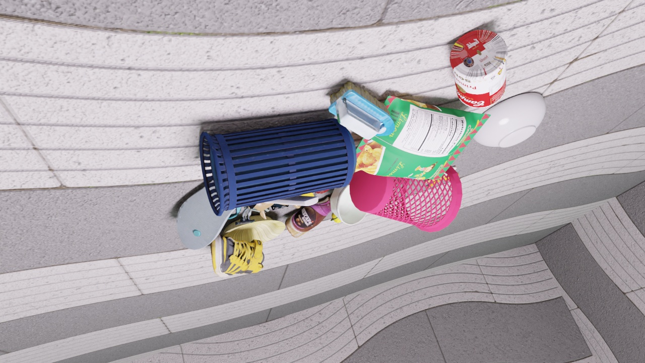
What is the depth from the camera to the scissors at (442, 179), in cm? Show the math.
Opposite edges: (425, 185), (457, 167)
True size parallel to the image plane ≈ 10.5 cm
Size in the image = √((457 - 425)² + (185 - 167)²) = 37 px
Focal length ≈ 460 px
Depth = focal length · true size / size in the image = 460 · 10.5 / 37 = 130.5 cm
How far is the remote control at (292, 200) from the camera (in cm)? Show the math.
Opposite edges: (265, 202), (317, 202)
True size parallel to the image plane ≈ 9.7 cm
Size in the image = 317 - 265 = 52 px
Depth = focal length · true size / size in the image = 460 · 9.7 / 52 = 85.8 cm
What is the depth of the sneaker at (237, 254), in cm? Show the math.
Opposite edges: (211, 256), (263, 256)
True size parallel to the image plane ≈ 13.0 cm
Size in the image = 263 - 211 = 52 px
Depth = focal length · true size / size in the image = 460 · 13.0 / 52 = 115.0 cm
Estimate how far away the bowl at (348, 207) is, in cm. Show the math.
Opposite edges: (334, 189), (356, 223)
True size parallel to the image plane ≈ 10.2 cm
Size in the image = √((356 - 334)² + (223 - 189)²) = 40 px
Depth = focal length · true size / size in the image = 460 · 10.2 / 40 = 117.3 cm
